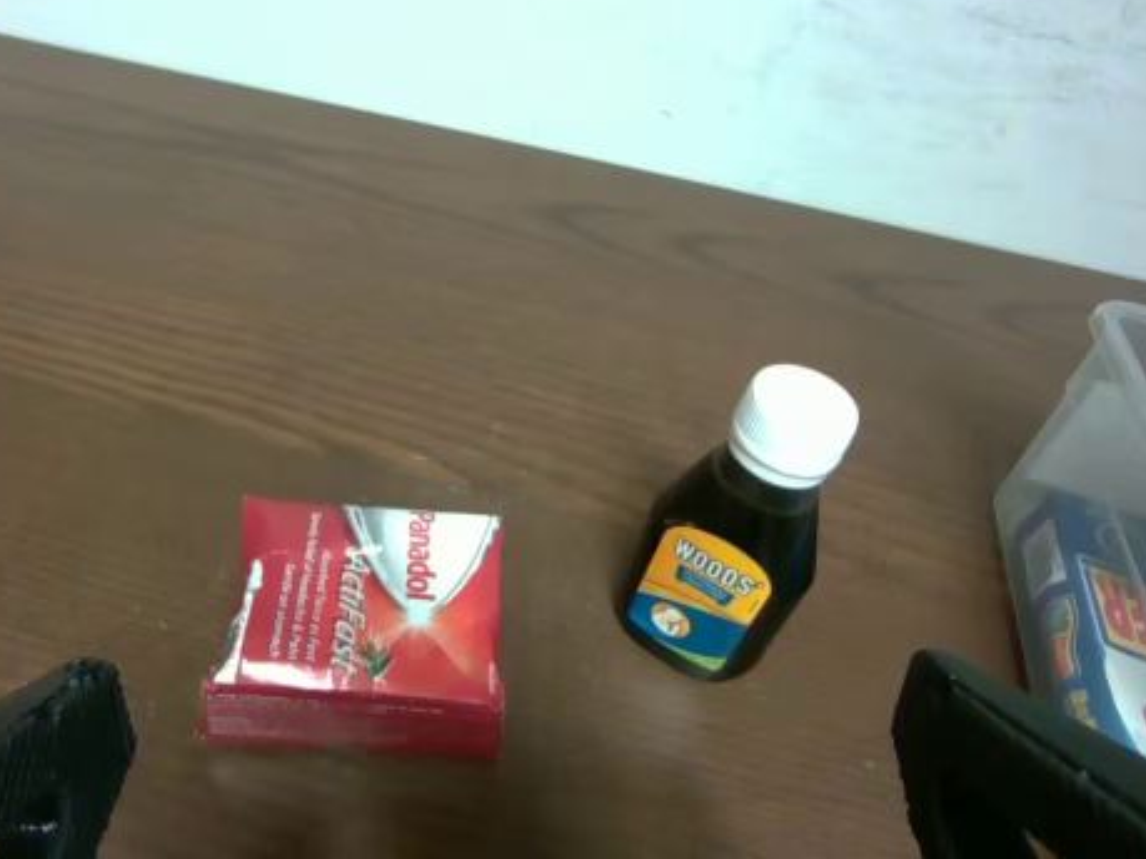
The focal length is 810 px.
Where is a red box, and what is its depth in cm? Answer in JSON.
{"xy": [363, 643], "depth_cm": 23.3}
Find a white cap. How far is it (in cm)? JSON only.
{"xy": [795, 423], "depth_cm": 21.4}
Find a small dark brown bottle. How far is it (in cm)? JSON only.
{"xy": [722, 575], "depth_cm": 24.4}
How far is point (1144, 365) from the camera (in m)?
0.30
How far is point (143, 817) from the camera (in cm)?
22.0
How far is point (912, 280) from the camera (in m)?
0.53
